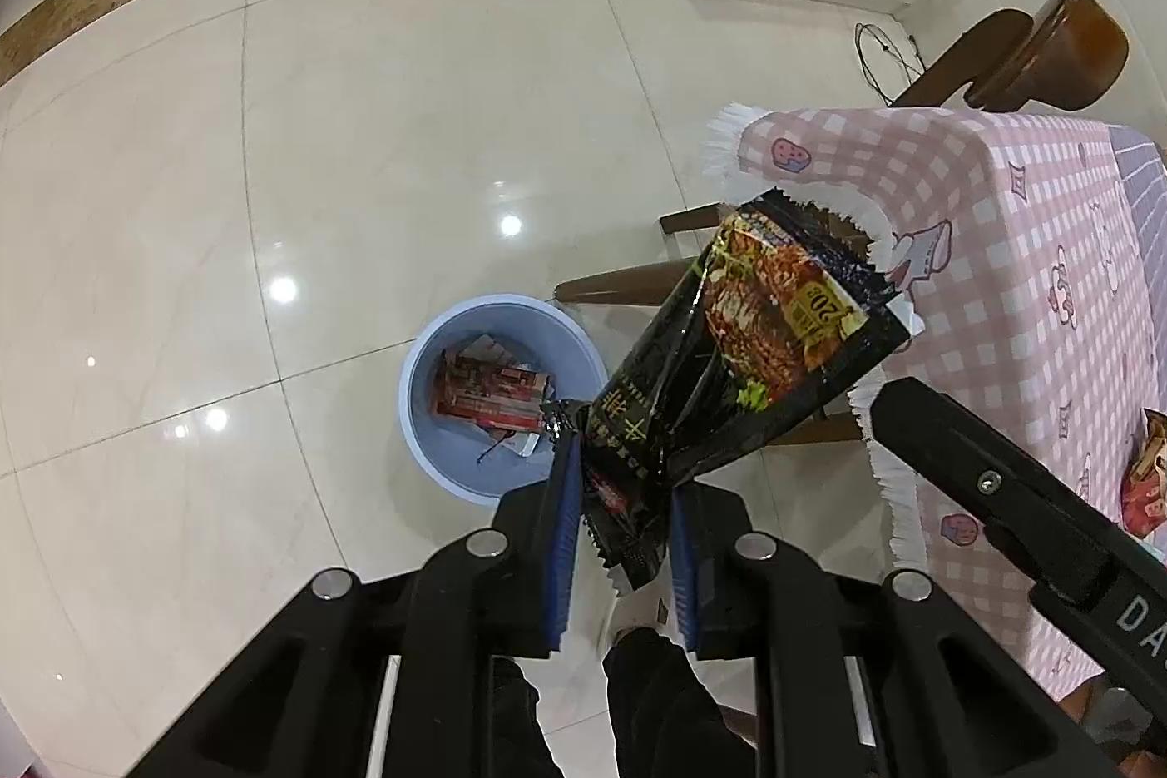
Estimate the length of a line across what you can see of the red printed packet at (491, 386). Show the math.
Physical span: about 10.4 cm
Edges: (482, 428), (497, 363)
Apparent span = sqrt((497 - 482)^2 + (428 - 363)^2) = 67 px
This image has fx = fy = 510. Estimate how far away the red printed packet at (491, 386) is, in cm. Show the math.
Distance = focal length * physical span / apparent span = 510 * 10.4 / 67 = 79.2 cm
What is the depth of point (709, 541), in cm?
8.3
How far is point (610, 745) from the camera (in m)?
0.790
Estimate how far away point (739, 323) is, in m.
0.105
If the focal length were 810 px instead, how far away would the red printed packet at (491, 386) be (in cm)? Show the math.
Distance = focal length * physical span / apparent span = 810 * 10.4 / 67 = 125.7 cm
